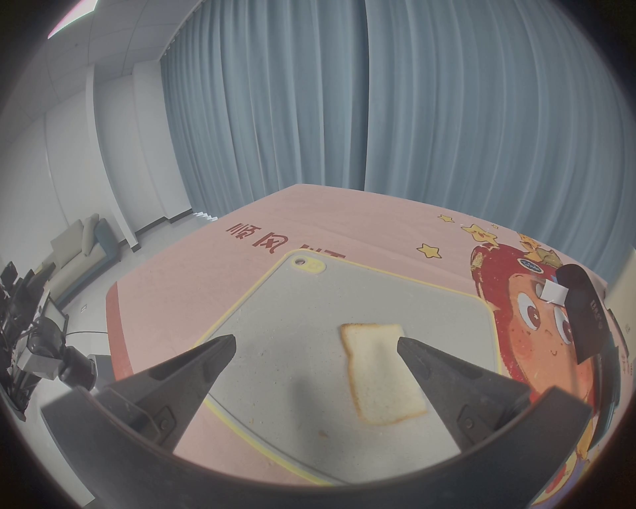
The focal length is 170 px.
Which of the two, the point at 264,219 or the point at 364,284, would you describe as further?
the point at 264,219

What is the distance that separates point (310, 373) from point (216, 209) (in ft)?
8.127

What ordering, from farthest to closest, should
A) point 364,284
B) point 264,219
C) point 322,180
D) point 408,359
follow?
1. point 322,180
2. point 264,219
3. point 364,284
4. point 408,359

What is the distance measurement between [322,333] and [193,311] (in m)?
0.142

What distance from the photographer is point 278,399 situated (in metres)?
0.096

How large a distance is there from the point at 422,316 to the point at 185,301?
0.257 meters

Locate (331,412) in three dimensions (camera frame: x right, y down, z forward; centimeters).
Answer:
(0.9, 10.3, 8.9)

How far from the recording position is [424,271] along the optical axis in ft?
0.632

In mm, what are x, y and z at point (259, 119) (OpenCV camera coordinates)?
(-427, -994, 1024)

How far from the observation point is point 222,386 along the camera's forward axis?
101 millimetres

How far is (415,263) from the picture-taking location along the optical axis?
0.205 m

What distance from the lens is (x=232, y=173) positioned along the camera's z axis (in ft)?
4.911

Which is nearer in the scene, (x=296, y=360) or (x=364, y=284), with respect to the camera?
(x=296, y=360)

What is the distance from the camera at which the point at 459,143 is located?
53.7cm

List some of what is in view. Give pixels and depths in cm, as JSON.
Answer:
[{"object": "grey cutting board", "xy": [285, 318], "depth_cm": 15.2}]

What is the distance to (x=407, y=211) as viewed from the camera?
33.7cm

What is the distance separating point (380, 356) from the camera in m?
0.116

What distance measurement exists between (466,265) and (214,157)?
7.046 feet
